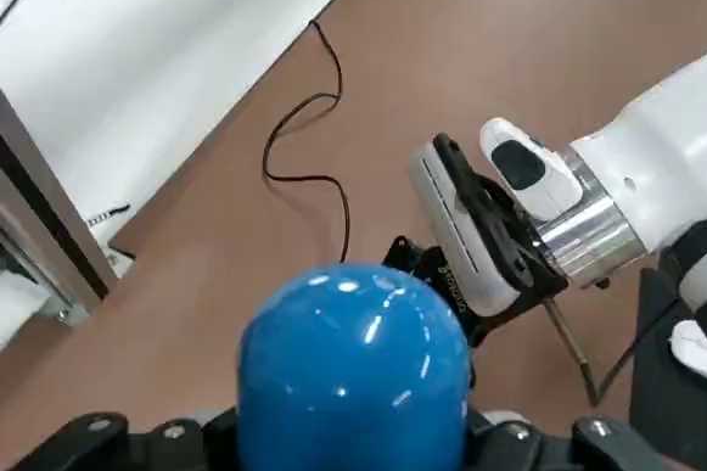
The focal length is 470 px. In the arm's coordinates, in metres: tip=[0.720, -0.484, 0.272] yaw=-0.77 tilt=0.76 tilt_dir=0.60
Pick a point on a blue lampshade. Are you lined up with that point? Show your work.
Blue lampshade: pixel (353, 380)
Going straight down, the gripper lands at: (366, 378)
Offset right in the picture: about -0.010 m
Offset up in the picture: about -0.018 m
Picture right, in the arm's axes = (cos(yaw), sin(yaw)) = (cos(-0.77), sin(-0.77)) = (0.718, -0.696)
Picture up, in the arm's axes = (-sin(yaw), cos(yaw)) = (0.696, 0.718)
Move = offset right * picture right + offset up * picture up = -0.010 * (0.718, -0.696) + (-0.018) * (0.696, 0.718) = (-0.020, -0.006) m
Target = tip + move = (0.720, -0.484) + (-0.020, -0.006) = (0.700, -0.490) m
Length of the move = sqrt((-0.020)^2 + (-0.006)^2) = 0.021 m
Lined up (within 0.02 m)? 0.021 >= 0.02, so no
